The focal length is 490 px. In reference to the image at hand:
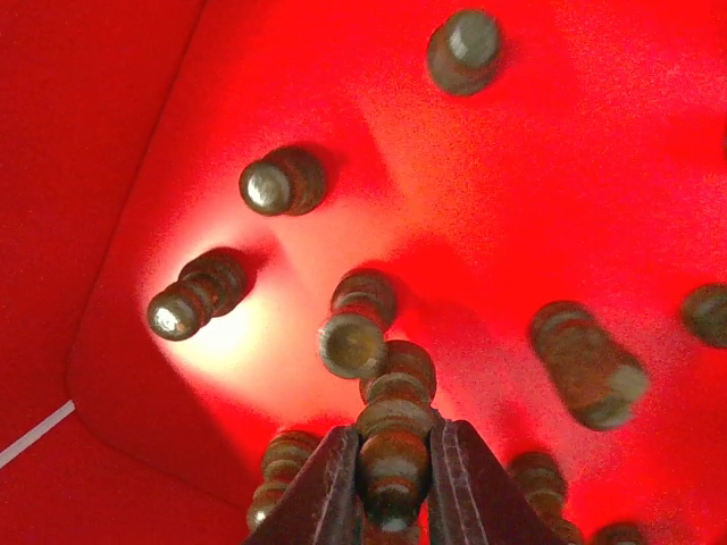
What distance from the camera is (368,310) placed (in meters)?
0.10

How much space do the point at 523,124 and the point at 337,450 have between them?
0.08 metres

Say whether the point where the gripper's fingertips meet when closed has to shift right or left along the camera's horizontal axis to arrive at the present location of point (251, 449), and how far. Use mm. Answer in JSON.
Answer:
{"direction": "left", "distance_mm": 39}

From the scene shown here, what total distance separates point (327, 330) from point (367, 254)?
1.24 inches

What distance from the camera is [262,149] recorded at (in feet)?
0.38

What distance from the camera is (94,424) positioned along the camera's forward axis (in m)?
0.14

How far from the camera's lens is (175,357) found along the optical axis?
0.13 m

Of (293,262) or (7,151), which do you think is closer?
(7,151)

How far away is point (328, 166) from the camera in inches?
4.52

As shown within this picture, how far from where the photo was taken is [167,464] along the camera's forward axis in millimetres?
141

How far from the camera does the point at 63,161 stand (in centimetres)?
8.9

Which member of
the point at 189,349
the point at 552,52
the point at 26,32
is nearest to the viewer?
the point at 26,32

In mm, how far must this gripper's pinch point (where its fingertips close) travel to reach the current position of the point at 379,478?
27

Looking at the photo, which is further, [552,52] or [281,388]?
[281,388]

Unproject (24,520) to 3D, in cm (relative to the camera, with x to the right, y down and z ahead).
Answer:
(-7.4, 5.4, 11.0)

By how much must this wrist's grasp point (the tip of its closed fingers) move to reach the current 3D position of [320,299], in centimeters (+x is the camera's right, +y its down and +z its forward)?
(-1.8, -2.8, 2.9)

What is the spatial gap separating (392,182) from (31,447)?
0.361 feet

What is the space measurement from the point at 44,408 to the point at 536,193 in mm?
136

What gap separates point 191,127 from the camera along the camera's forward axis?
11.5 centimetres

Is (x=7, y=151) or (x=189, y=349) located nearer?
(x=7, y=151)

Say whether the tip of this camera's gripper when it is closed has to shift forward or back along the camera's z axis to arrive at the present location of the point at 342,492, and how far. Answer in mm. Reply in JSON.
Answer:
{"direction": "back", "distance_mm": 32}

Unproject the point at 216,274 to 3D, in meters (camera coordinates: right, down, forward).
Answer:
(-0.034, 0.000, 0.115)

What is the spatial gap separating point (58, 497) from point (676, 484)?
15.9 cm

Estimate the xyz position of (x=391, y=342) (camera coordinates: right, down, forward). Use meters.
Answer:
(0.007, 0.016, 0.111)

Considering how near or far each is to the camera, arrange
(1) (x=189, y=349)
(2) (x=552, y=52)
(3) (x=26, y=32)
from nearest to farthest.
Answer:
(3) (x=26, y=32), (2) (x=552, y=52), (1) (x=189, y=349)

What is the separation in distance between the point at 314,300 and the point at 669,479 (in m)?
0.11

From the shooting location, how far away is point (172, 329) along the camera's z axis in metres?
0.10
